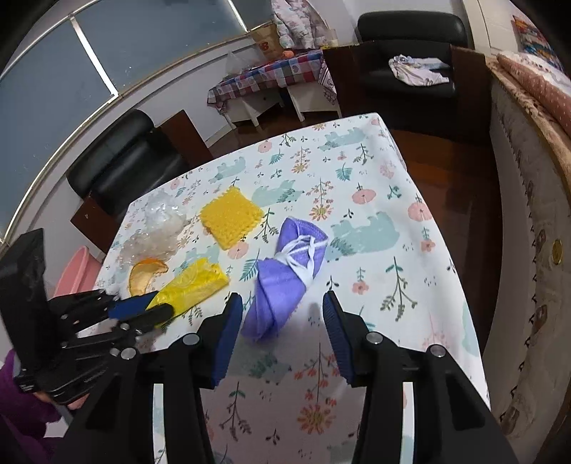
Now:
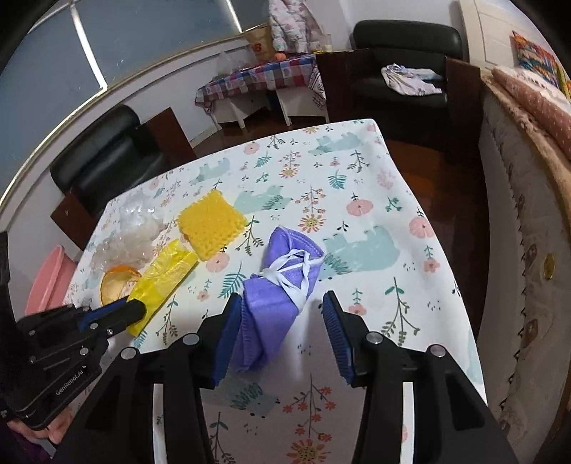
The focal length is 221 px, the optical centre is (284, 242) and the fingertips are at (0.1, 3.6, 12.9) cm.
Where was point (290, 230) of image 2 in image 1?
[298, 220]
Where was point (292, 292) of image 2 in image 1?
[299, 271]
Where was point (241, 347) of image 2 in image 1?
[255, 318]
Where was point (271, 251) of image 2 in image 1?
[282, 238]
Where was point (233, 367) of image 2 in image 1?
[252, 337]
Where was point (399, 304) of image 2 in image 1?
[398, 280]
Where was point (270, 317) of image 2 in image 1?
[280, 291]
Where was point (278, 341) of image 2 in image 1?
[290, 312]
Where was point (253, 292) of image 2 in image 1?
[265, 272]
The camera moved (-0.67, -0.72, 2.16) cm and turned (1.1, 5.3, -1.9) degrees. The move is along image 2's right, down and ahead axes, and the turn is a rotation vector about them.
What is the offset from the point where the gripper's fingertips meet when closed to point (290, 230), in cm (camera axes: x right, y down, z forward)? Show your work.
Same point in image 1: (298, 220)
Lens distortion: too large to triangulate
Depth ~ 15.9 cm
Right of the camera = (x - centre x) * depth / focal length = (290 - 284) * 15.9 / 221 = 0.4 cm
Down from the camera = (y - centre y) * depth / focal length = (230 - 242) * 15.9 / 221 = -0.9 cm
Offset = (right, down, depth) - fingertips = (0.4, -0.9, 15.9) - (0.1, 3.6, 12.9) = (0.3, -4.5, 3.0) cm
Would the fingertips close on that exact spot? no
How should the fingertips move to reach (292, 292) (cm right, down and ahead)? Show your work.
Same point in image 1: (299, 271)
Lens distortion: small
With the camera's turn undone = (299, 271) rotated by (-1.1, -5.3, 1.9) degrees = (278, 275)
Parallax in y = 275 - 292 = -17 px
Pixels from centre = 275 - 242 = 33 px
Depth = (focal length * move down - pixels from centre * move ahead) / parallax = (221 * (-0.72) - 33 * 2.16) / (-17) = (-159.12 - 71.28) / (-17) = -230.4 / (-17) = 13.6 cm
Right of the camera = (x - centre x) * depth / focal length = (292 - 284) * 13.6 / 221 = 0.5 cm
Down from the camera = (y - centre y) * depth / focal length = (292 - 242) * 13.6 / 221 = 3.1 cm
Offset = (right, down, depth) - fingertips = (0.5, 3.1, 13.6) - (0.1, 3.6, 12.9) = (0.4, -0.5, 0.7) cm
Would the fingertips close on that exact spot? maybe
